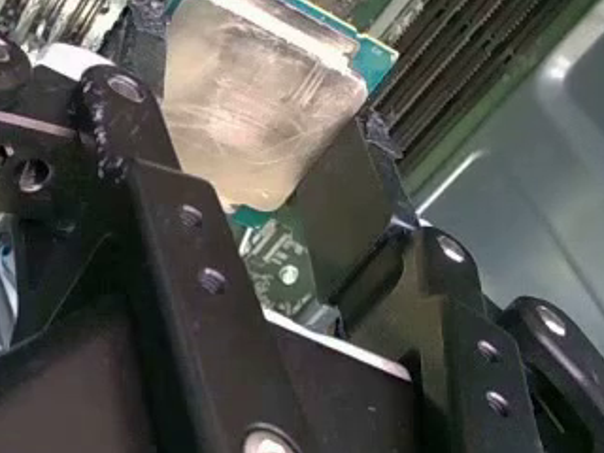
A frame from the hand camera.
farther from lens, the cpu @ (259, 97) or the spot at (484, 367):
The cpu @ (259, 97)
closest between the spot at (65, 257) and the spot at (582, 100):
The spot at (65, 257)
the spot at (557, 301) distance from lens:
0.220 meters
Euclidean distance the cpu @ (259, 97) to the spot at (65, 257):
0.060 meters
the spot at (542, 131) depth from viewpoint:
0.251 meters
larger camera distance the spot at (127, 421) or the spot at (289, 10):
The spot at (289, 10)
